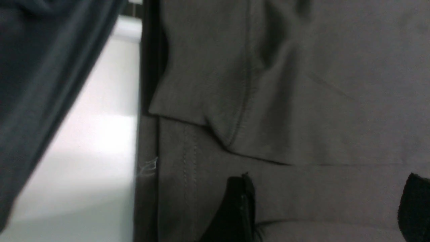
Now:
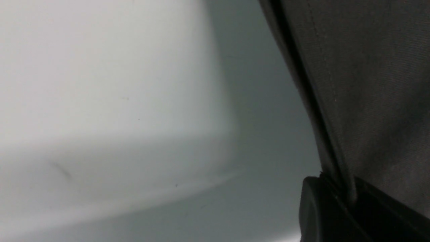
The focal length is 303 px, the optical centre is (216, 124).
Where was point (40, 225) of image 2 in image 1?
out of view
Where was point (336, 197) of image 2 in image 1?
on the gripper
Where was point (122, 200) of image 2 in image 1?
out of view
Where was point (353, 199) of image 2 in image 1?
on the gripper
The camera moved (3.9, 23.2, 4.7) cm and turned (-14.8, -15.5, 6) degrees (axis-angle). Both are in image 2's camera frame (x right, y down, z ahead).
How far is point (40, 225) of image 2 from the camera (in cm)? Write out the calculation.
Match in image 1: out of view, so can't triangulate
Depth by eye ~ 14.9 cm
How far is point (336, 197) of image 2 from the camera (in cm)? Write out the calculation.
Match in image 1: it moves with the camera, so can't triangulate
Depth by eye ~ 10.0 cm
